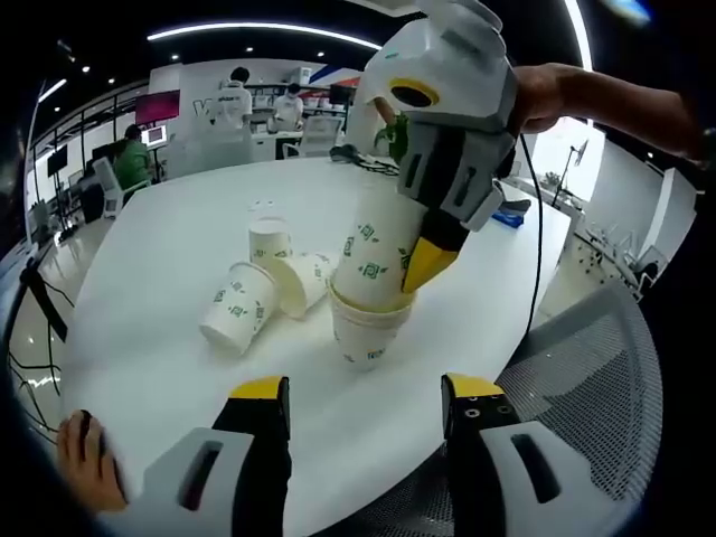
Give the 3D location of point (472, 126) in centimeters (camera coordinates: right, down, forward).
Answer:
(6.2, -8.1, 10.7)

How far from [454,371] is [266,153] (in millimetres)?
2843

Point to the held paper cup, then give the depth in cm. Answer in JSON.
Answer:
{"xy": [377, 254], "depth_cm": 16.4}

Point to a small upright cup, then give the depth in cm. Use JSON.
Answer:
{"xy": [270, 241], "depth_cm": 27.3}

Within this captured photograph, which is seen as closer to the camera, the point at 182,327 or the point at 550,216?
the point at 182,327

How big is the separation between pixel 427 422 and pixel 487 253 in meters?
0.420

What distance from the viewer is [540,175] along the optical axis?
12.222 ft

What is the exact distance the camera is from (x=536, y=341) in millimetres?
278

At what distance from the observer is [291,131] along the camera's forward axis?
298.5 cm

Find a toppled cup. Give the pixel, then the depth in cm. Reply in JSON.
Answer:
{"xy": [239, 304], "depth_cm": 20.7}

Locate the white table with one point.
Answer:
(157, 291)

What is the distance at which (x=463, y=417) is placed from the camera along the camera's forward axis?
0.067 meters

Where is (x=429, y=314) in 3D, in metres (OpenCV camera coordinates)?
(0.089, 0.063, 0.311)

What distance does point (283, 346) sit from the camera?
0.241 meters

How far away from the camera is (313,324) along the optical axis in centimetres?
27.3

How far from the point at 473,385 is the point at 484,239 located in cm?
54.8

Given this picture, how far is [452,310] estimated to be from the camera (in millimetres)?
324

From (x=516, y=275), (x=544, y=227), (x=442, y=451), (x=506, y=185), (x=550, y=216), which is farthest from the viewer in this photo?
(x=506, y=185)

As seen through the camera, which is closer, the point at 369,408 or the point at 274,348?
the point at 369,408

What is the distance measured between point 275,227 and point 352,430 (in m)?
0.247

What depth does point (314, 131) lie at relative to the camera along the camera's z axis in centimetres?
210.5
